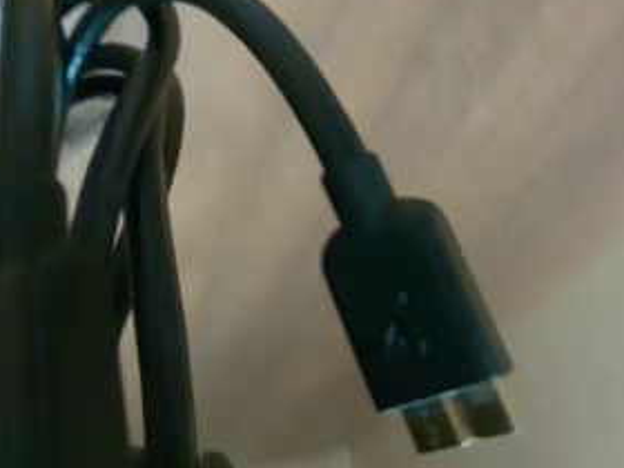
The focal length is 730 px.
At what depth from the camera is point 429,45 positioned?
0.945 ft

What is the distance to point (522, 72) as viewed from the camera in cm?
32.7

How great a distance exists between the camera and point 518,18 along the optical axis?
0.293 metres

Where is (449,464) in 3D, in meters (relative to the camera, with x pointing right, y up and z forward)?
(0.131, -0.229, 0.752)

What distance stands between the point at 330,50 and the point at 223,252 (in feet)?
0.475

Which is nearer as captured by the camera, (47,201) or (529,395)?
(47,201)

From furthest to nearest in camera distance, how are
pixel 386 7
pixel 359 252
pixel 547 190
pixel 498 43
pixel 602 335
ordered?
1. pixel 602 335
2. pixel 547 190
3. pixel 498 43
4. pixel 386 7
5. pixel 359 252

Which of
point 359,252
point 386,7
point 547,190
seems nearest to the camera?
point 359,252

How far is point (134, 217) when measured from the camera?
0.097m

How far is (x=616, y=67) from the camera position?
348 mm

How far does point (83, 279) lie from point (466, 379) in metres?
0.043

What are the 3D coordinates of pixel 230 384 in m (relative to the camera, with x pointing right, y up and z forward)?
(-0.067, -0.120, 0.577)

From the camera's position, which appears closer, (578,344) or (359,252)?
(359,252)

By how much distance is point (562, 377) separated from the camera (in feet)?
1.941

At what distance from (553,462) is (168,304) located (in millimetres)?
589

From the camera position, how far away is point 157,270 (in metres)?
0.093

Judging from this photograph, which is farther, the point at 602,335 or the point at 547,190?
the point at 602,335

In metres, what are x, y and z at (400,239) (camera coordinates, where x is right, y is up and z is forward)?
(0.009, -0.001, 0.085)

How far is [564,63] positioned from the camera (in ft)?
1.086

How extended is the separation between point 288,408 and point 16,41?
62.9 cm

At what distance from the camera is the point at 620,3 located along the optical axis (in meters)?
0.306
